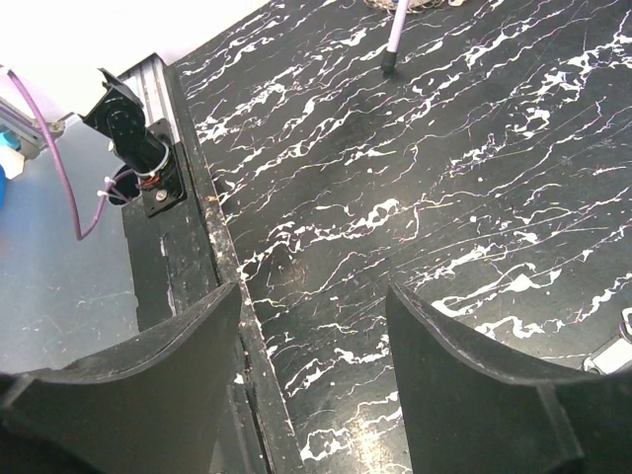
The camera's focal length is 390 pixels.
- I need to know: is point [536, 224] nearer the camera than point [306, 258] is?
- Yes
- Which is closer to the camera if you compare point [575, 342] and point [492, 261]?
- Point [575, 342]
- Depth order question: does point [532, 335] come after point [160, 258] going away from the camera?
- No
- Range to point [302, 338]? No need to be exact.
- 41 cm
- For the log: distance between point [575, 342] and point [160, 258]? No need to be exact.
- 48 cm
